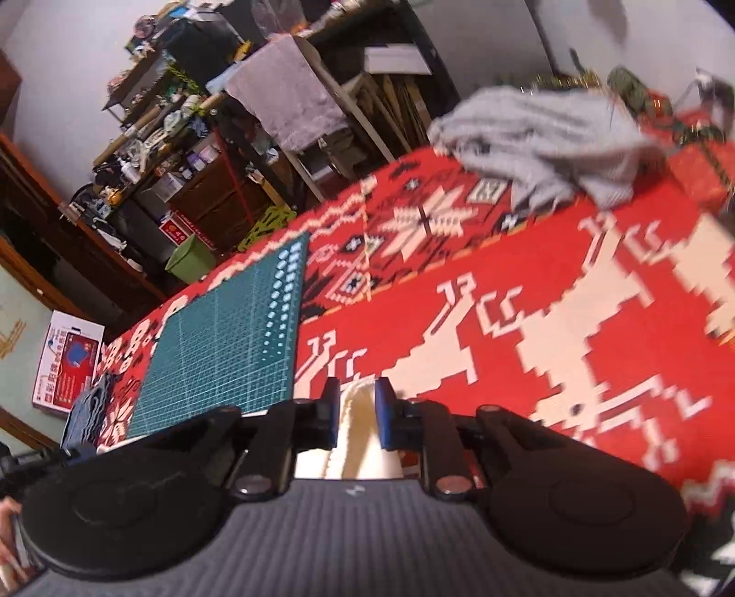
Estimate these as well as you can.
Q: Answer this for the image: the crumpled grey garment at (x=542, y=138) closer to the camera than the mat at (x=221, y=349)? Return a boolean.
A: true
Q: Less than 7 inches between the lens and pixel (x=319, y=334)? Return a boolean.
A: false
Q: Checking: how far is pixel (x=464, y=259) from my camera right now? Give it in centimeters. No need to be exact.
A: 24 centimeters
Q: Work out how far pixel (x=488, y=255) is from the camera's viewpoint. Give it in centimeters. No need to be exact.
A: 23 centimeters
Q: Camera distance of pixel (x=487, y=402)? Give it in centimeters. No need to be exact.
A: 16 centimeters
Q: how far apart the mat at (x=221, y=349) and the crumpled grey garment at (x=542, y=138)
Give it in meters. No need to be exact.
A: 0.37 meters
